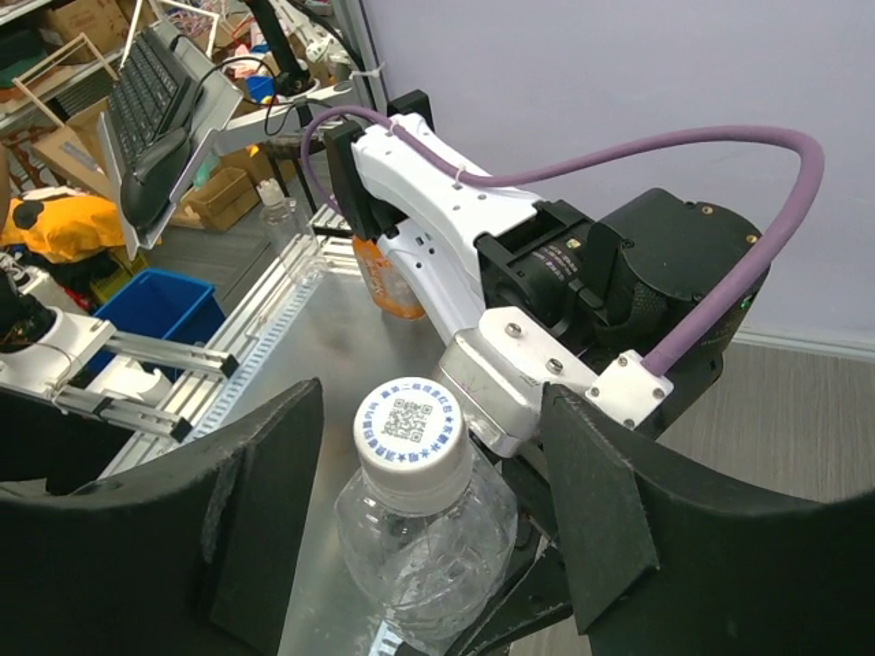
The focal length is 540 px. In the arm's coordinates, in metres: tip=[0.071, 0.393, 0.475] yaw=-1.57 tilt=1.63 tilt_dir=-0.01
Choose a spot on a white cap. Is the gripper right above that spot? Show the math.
White cap: at (412, 436)
Spot straight below the gripper: (429, 391)
Gap right in the image ≈ -0.003 m
Gap up in the image ≈ -0.018 m
Image right, in the arm's axes = (cos(yaw), sin(yaw)) = (cos(-1.57), sin(-1.57)) = (0.001, -1.000)
Image up, in the arm's axes = (-sin(yaw), cos(yaw)) = (1.000, 0.001)
Move = gap right × image right + gap up × image up = -0.003 × (0.001, -1.000) + (-0.018) × (1.000, 0.001) = (-0.018, 0.003) m
Target = tip + move = (0.071, 0.393) + (-0.018, 0.003) = (0.053, 0.396) m
Length of the move = √((-0.018)² + 0.003²) = 0.018 m
Lined up (within 0.02 m)? 0.018 < 0.02, so yes
